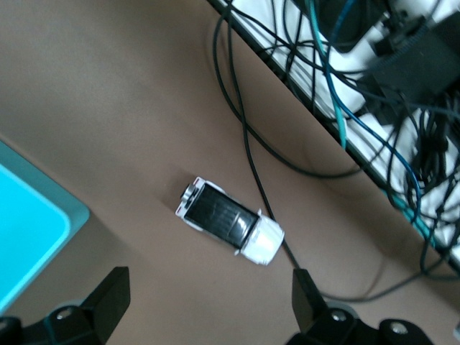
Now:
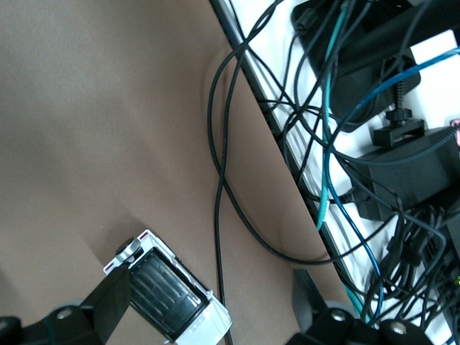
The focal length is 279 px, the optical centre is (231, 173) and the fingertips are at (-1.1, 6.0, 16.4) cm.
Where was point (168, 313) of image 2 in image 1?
[230, 229]
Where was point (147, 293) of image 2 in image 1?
[210, 217]
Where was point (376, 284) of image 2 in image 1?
[412, 181]
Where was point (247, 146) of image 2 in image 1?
[258, 93]
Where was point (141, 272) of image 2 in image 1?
[200, 203]
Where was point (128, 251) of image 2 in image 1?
[188, 192]
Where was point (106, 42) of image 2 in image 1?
[125, 46]
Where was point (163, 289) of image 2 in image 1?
[221, 213]
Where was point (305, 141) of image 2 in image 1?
[309, 73]
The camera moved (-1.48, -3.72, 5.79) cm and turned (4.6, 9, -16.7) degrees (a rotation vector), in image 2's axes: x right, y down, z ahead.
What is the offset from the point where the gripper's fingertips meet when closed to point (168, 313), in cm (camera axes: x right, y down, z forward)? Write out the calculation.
Same point in image 1: (230, 229)
Lens distortion: small
With the camera's turn undone = (230, 229) rotated by (-4.6, -9, 16.7) degrees = (166, 244)
Disparity in y = 244 - 313 = -69 px
Pixels from centre = 244 - 173 = 71 px
Depth = (focal length · move down - pixels from centre · move ahead) / disparity = (279 · (-3.72) - 71 · 5.79) / (-69) = (-1037.88 - 411.09) / (-69) = -1448.97 / (-69) = 21.0 cm
Right of the camera = (x - centre x) · depth / focal length = (168 - 231) · 21.0 / 279 = -4.7 cm
Down from the camera = (y - centre y) · depth / focal length = (313 - 173) · 21.0 / 279 = 10.5 cm
From the fingertips = (right, down, depth) - fingertips = (-4.7, 10.5, 21.0) - (-1.1, 6.0, 16.4) = (-3.6, 4.5, 4.6) cm
Would the fingertips close on that exact spot? no
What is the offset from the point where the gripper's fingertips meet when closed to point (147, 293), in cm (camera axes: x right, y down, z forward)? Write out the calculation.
Same point in image 1: (210, 217)
Lens distortion: small
With the camera's turn undone = (210, 217) rotated by (-4.6, -9, 16.7) degrees = (149, 227)
Disparity in y = 227 - 293 = -66 px
Pixels from centre = 227 - 173 = 54 px
Depth = (focal length · move down - pixels from centre · move ahead) / disparity = (279 · (-3.72) - 54 · 5.79) / (-66) = (-1037.88 - 312.66) / (-66) = -1350.54 / (-66) = 20.5 cm
Right of the camera = (x - centre x) · depth / focal length = (147 - 231) · 20.5 / 279 = -6.2 cm
Down from the camera = (y - centre y) · depth / focal length = (293 - 173) · 20.5 / 279 = 8.8 cm
From the fingertips = (right, down, depth) - fingertips = (-6.2, 8.8, 20.5) - (-1.1, 6.0, 16.4) = (-5.1, 2.8, 4.1) cm
Would the fingertips close on that exact spot? no
